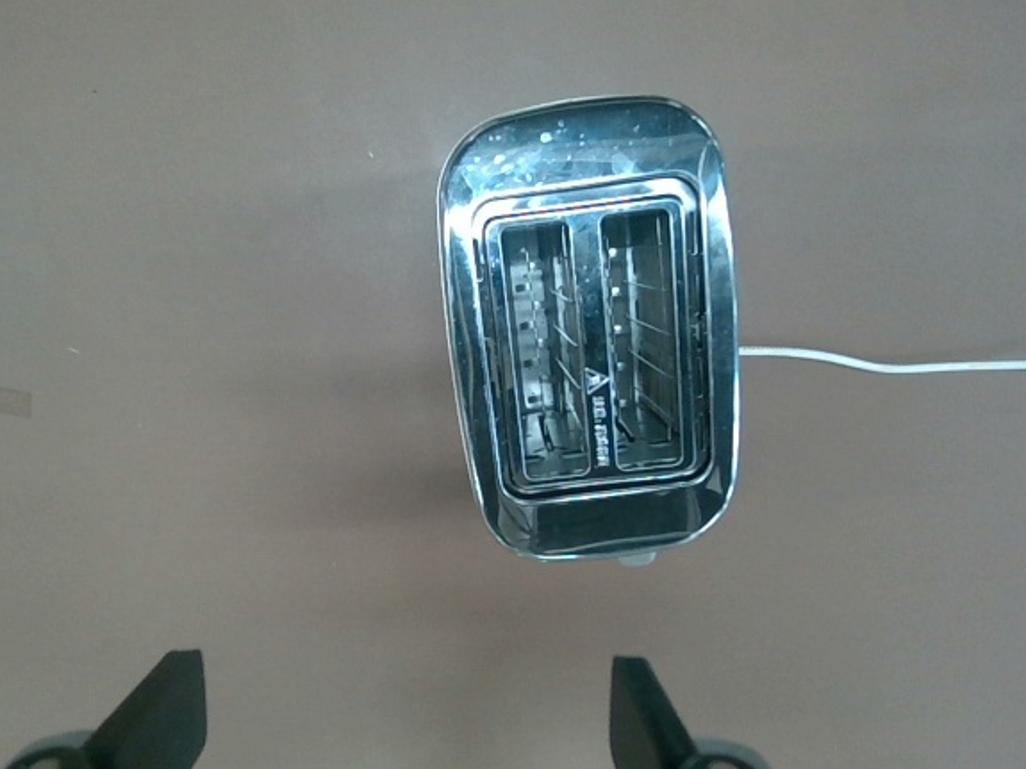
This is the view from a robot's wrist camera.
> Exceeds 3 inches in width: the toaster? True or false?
True.
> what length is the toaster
9.8 inches.
